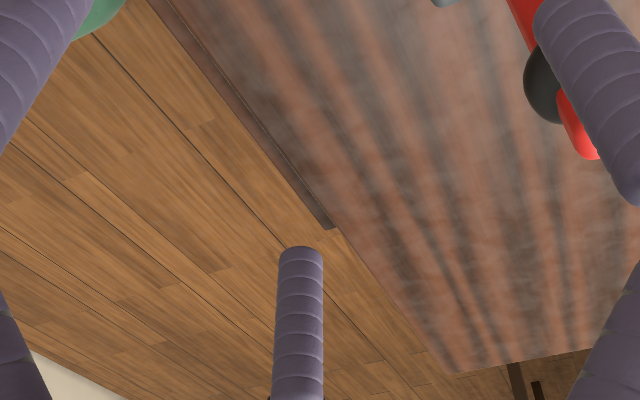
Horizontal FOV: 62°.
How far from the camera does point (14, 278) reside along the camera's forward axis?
90.87 inches

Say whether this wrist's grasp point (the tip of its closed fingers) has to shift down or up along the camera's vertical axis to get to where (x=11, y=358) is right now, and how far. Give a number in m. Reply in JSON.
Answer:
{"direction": "down", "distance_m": 0.038}

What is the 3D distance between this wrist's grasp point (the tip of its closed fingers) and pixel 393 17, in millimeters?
457

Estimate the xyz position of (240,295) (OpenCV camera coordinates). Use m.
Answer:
(-0.357, 0.429, 2.408)

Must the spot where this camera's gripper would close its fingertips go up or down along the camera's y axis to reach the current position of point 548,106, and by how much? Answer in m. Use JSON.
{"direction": "up", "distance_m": 0.023}

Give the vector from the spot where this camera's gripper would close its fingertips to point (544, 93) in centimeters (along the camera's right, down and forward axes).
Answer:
(10.6, -2.8, 12.0)

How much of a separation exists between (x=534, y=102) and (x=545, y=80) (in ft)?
0.045

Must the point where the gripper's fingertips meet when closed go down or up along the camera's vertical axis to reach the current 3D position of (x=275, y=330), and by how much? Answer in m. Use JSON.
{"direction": "down", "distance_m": 0.058}

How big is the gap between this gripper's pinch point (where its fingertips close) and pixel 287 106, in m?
0.513

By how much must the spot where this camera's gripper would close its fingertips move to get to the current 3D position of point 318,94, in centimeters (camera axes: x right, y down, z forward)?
(0.1, -10.1, 49.1)

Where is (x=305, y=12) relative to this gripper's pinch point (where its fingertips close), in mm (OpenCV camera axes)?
(-12, -169, 415)

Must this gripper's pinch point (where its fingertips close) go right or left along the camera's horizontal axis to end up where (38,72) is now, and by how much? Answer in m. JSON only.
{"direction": "left", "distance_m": 0.042}

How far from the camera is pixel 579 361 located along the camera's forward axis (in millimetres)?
2903

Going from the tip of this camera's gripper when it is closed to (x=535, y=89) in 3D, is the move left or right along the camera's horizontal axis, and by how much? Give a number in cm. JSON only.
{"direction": "right", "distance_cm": 10.3}

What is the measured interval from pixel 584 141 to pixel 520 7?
10.2 cm

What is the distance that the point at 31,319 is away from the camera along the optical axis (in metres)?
2.572

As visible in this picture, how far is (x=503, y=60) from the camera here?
0.585 m

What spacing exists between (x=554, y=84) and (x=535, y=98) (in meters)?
0.012

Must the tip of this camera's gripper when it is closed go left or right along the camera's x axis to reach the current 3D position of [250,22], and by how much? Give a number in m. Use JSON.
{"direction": "left", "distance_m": 0.069}

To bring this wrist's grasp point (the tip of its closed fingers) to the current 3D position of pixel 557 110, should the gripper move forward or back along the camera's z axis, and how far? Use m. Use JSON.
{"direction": "forward", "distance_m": 0.123}
